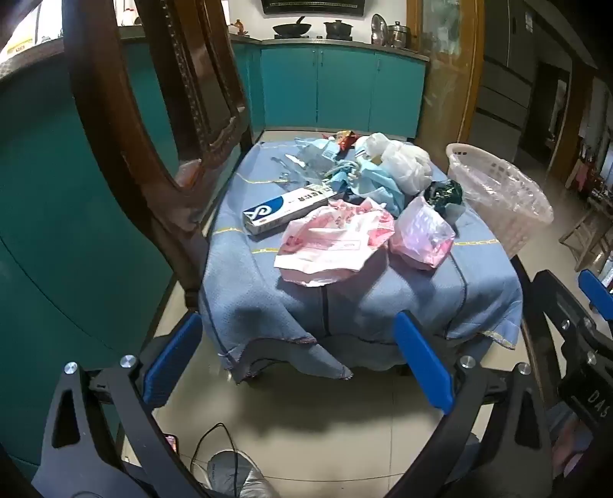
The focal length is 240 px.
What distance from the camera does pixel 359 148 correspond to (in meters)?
0.380

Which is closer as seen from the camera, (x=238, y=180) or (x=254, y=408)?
(x=238, y=180)

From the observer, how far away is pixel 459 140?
106.2cm

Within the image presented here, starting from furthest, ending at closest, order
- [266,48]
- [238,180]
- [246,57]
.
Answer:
[266,48], [246,57], [238,180]

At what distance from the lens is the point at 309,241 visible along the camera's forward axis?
214 mm

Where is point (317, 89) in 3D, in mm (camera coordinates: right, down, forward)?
(154, -1189, 1482)

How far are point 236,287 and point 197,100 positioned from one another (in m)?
0.212

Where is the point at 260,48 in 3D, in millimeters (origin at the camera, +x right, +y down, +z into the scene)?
(-265, -1440, 1237)

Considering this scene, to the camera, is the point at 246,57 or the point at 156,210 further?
the point at 246,57

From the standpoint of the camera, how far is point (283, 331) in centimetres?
21.3

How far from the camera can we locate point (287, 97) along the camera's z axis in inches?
61.08

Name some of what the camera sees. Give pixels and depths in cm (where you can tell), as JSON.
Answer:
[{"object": "blue cloth", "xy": [237, 275], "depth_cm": 21.3}, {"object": "lined basket", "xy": [499, 191]}, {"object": "long white-and-blue box", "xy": [284, 209], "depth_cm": 28.2}, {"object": "pink-printed wrapper", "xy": [334, 245], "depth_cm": 20.9}]

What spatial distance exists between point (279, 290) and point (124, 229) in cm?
47.7

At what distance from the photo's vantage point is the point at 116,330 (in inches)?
16.56

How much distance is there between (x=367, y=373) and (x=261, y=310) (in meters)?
0.472

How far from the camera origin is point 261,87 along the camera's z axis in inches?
57.43

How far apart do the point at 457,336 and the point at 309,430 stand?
406 millimetres

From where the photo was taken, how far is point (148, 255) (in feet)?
1.865
